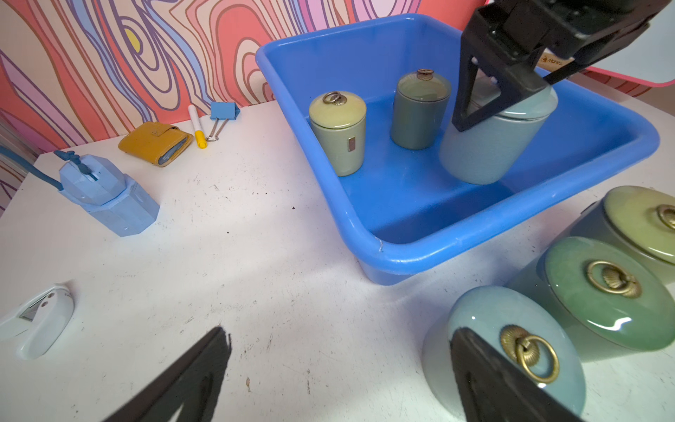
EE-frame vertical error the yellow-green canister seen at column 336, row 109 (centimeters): up 5.6
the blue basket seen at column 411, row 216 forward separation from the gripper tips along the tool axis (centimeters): 21.7
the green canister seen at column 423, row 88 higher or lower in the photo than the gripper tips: higher
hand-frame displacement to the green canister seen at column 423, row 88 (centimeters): right 12.1, up 7.7, forward 31.1
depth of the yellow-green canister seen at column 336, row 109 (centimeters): 30.4
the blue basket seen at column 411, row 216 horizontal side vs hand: right
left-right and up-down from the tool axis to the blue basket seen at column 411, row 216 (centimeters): right 9.8, down 6.6
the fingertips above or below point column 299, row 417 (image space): above
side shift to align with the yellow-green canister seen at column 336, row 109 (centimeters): left 0.3
